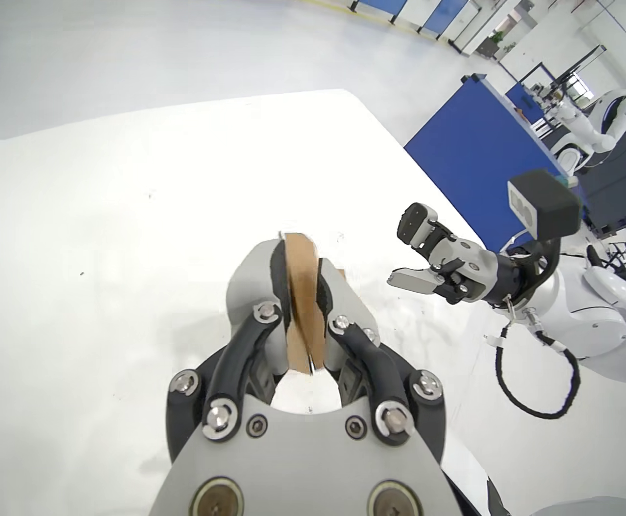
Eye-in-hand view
### Need to know how much deeper the point at x=142, y=217 is than the point at x=146, y=412. (in inches) Digits only.
2.6

### Please tell me the depth of the point at x=76, y=363 as seen from the camera. (in inches) Digits only.
7.3

### The point at x=168, y=95 or the point at x=214, y=21: which one is farther away from the camera?
point at x=214, y=21

### Tell me the distance from the viewpoint to the point at x=526, y=473. (in inches) Digits only.
48.0

